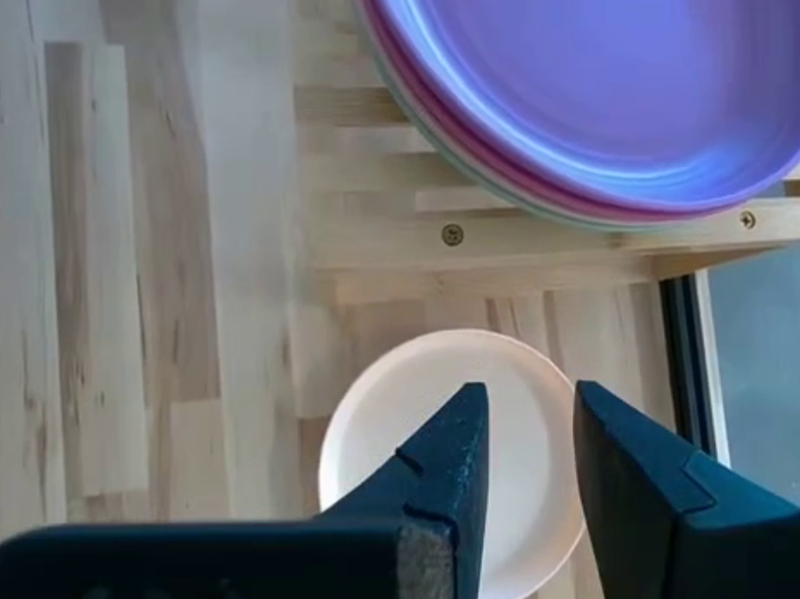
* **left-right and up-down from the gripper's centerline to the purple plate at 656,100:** Right 5.4 cm; up 5.6 cm
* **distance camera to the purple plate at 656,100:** 20.6 cm
